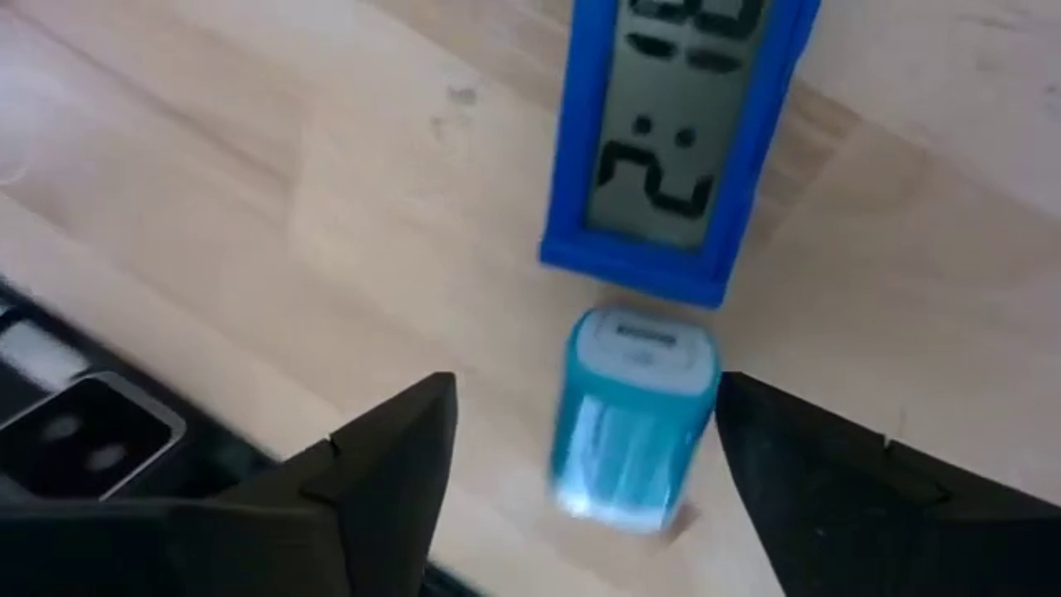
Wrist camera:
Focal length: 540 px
Input: Using the camera axes x right, y up, z backward, what are the x, y, z coordinates of the blue digital clock in centimeters?
Output: (2.4, 2.9, -8.8)
